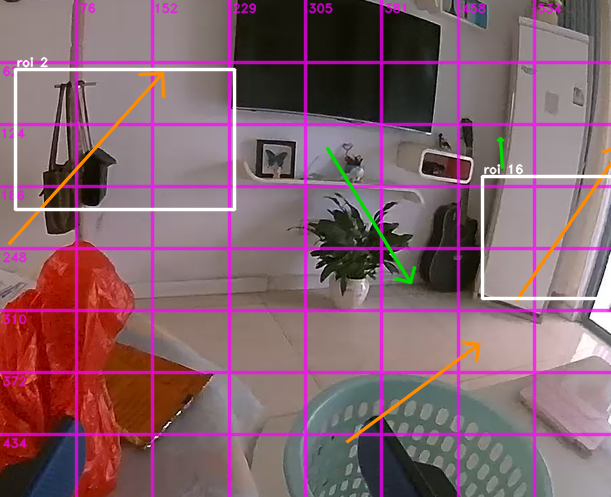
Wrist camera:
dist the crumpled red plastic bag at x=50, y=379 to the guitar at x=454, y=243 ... 2.47 m
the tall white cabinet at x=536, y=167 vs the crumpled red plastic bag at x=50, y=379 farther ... The tall white cabinet
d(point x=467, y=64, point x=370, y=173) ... 0.93 m
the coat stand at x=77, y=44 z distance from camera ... 1.26 m
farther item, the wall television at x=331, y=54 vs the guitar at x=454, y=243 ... The guitar
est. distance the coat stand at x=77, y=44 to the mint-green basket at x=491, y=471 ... 1.68 m
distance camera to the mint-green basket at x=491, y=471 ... 0.39 m
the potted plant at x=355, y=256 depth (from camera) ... 1.90 m
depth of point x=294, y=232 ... 2.09 m
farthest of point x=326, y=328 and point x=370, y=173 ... Point x=370, y=173
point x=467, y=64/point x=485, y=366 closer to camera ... Point x=485, y=366
